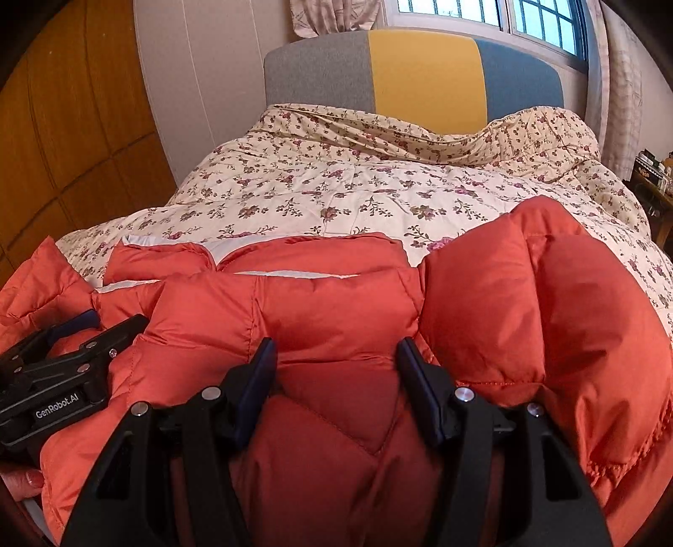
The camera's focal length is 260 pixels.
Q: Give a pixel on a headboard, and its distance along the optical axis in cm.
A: <421, 72>, 60.0 cm
